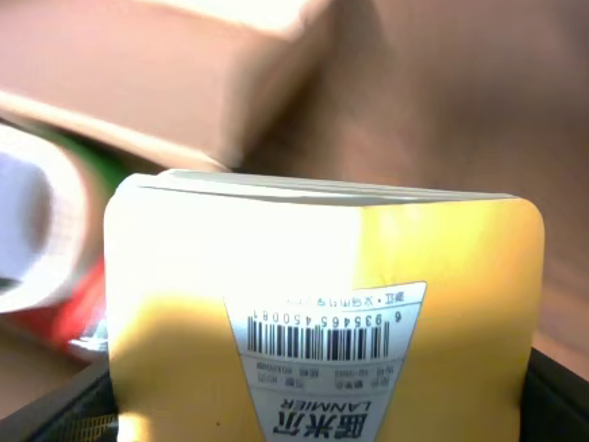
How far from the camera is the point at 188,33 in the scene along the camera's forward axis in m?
0.259

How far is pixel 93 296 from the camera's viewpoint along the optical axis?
24.4 centimetres

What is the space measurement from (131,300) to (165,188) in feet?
0.066

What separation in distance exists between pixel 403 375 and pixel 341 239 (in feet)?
0.081

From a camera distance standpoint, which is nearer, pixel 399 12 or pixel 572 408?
pixel 572 408

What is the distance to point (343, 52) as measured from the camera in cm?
27.1

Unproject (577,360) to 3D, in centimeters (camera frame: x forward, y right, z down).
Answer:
(23.6, 16.0, 7.9)

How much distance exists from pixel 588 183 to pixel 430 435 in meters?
0.232

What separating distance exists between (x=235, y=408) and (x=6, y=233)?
0.250 meters

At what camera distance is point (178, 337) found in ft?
0.241

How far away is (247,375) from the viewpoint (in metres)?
0.070

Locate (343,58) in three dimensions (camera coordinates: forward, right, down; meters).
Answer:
(0.270, 0.031, -0.101)

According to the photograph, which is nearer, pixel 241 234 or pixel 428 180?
pixel 241 234

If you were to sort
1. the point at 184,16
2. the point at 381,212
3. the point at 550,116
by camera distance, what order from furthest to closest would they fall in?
the point at 184,16
the point at 550,116
the point at 381,212

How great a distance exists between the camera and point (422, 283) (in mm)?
67

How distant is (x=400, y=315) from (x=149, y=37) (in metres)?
0.237

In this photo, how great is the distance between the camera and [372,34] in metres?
0.269

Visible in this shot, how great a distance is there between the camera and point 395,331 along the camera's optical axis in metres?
0.067

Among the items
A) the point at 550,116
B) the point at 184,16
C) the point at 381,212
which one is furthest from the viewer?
the point at 184,16

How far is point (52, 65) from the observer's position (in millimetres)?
217

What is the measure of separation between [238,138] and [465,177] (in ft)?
0.450

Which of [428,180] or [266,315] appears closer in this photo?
[266,315]

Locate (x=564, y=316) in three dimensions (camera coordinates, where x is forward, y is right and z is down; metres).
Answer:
(0.239, 0.154, 0.055)
